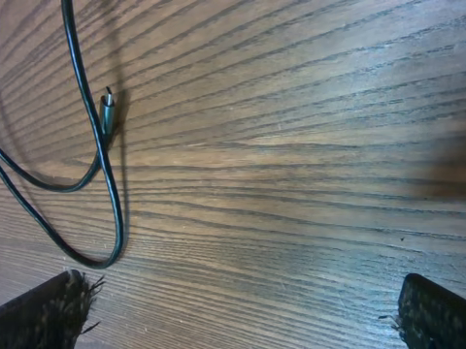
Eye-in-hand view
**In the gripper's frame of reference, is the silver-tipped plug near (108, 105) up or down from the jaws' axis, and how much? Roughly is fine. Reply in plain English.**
Move the gripper 3 cm up.

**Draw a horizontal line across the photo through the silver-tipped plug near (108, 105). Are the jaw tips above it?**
No.

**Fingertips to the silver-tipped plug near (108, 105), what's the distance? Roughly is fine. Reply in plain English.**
About 15 cm from the silver-tipped plug near (108, 105).

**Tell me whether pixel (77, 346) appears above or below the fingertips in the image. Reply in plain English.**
Pixel (77, 346) appears below the fingertips in the image.

